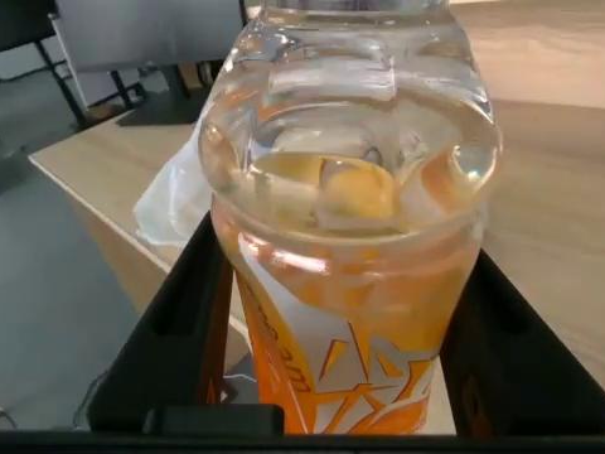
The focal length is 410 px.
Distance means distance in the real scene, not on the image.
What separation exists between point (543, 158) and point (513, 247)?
16.1cm

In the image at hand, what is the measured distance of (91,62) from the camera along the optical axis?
1055 mm

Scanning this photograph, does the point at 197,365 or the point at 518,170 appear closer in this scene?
the point at 197,365

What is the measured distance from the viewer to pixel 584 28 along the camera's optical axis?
1.638ft

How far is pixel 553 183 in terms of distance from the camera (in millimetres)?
434

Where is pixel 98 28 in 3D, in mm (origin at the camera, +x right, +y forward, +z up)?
(-492, 984, 481)

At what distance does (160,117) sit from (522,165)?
785 millimetres

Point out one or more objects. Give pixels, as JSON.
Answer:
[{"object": "bottle", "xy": [351, 252]}]

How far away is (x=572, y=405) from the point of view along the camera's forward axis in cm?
6.6

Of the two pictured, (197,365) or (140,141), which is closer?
(197,365)

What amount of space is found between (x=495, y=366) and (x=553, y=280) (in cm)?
31.5

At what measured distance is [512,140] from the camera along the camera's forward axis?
1.693 ft

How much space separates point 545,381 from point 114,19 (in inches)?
44.13

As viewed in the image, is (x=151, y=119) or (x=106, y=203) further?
(x=151, y=119)

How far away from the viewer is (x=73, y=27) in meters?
1.02

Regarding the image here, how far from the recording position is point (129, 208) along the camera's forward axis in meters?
0.65

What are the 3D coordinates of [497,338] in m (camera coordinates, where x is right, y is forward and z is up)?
(0.037, 0.079, -0.021)

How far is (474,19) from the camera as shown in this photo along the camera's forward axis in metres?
0.59
